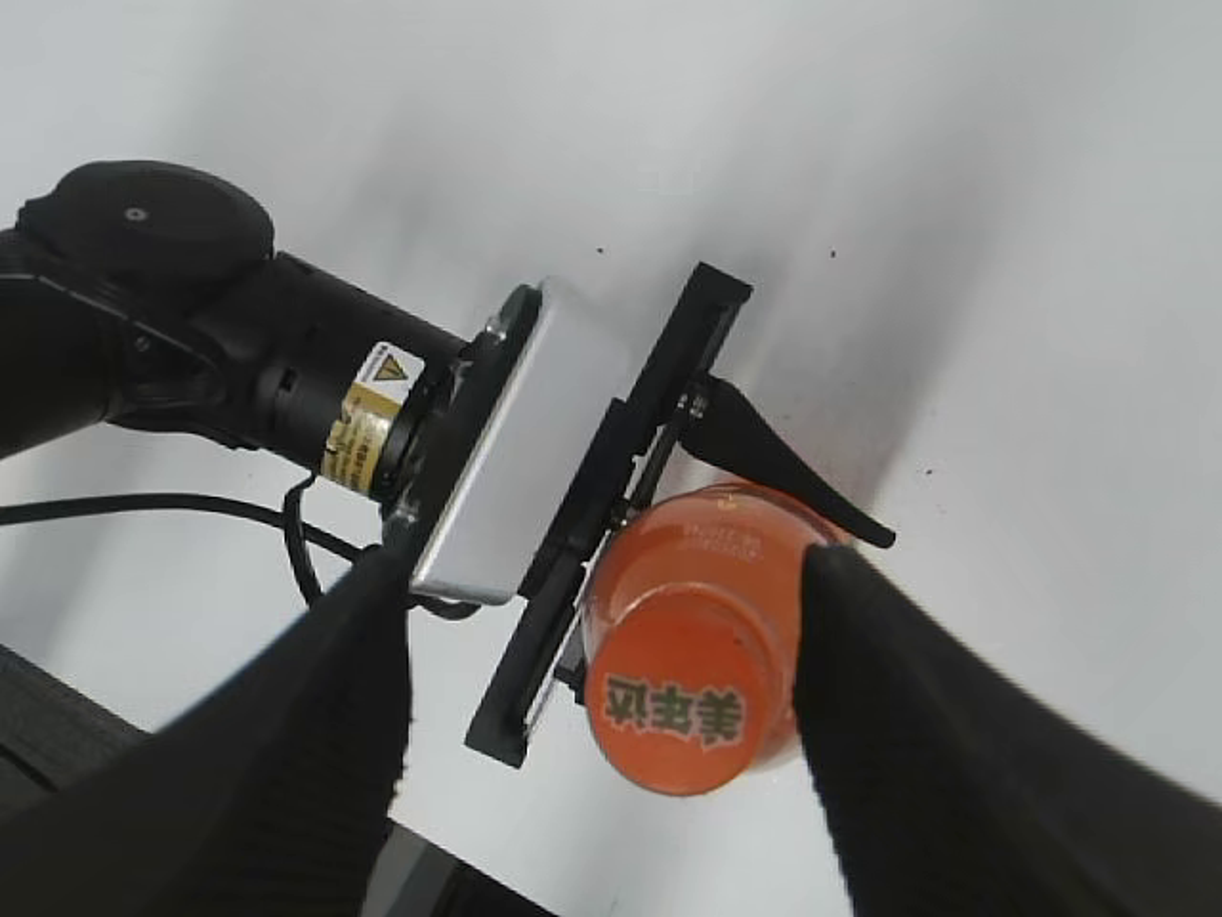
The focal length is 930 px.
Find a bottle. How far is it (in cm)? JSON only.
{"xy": [694, 593], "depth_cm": 15.7}
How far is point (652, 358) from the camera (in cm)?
27.5
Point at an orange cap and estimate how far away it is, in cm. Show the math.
Position in the image: (680, 705)
Opposite edges: (637, 606), (724, 782)
Size in pixels = √((724 - 637)² + (782 - 606)²) = 196 px
Real size ≈ 2.9 cm
Distance from the camera = focal length · real size / size in pixels = 930 · 2.9 / 196 = 13.8 cm
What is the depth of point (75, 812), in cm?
6.7
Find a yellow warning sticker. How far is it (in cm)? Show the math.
Position in the image: (379, 390)
Opposite edges: (339, 484), (398, 349)
Size in pixels = √((398 - 339)² + (484 - 349)²) = 147 px
Real size ≈ 4.3 cm
Distance from the camera = focal length · real size / size in pixels = 930 · 4.3 / 147 = 27.2 cm
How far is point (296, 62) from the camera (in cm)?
43.5
